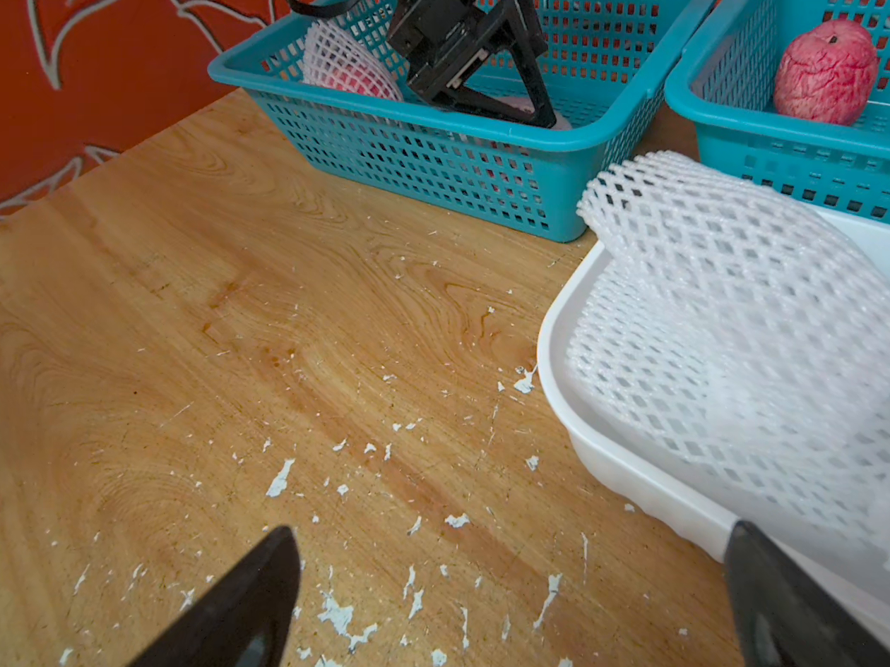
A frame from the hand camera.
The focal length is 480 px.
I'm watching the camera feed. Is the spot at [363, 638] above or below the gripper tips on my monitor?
below
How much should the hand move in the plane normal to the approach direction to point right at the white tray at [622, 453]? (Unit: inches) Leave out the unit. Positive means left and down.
(-1.5, 1.7)
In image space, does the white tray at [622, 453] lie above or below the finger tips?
above
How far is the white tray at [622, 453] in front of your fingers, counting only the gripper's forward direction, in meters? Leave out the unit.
0.065
